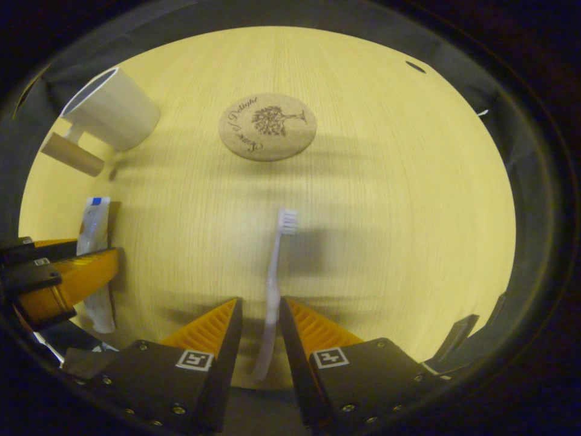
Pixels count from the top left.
what's the real distance the surface at column 206, row 310 to the surface at column 356, row 215
a. 63 mm b. 149 mm c. 97 mm d. 41 mm
b.

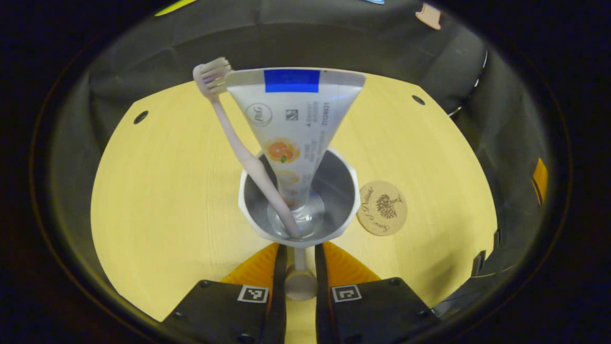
what's the real distance the surface at column 228, row 239 to the surface at column 373, row 156
a. 677 mm b. 452 mm c. 302 mm
c.

